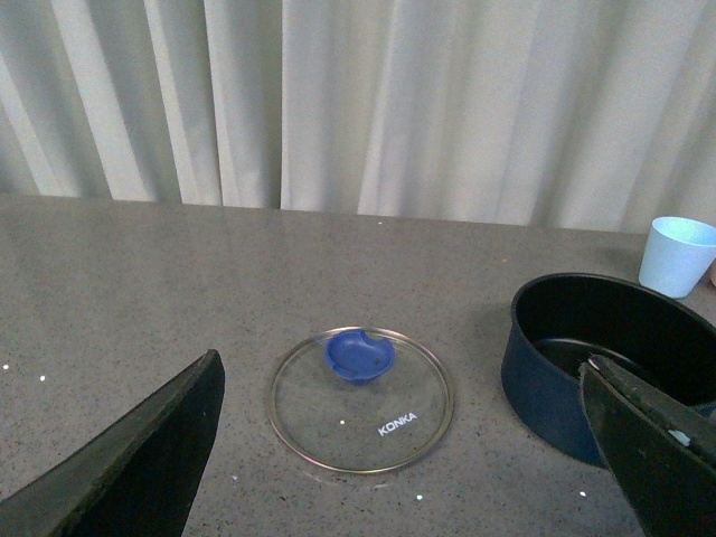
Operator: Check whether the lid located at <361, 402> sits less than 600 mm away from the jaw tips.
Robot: Yes
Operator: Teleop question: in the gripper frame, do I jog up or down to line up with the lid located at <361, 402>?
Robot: Down
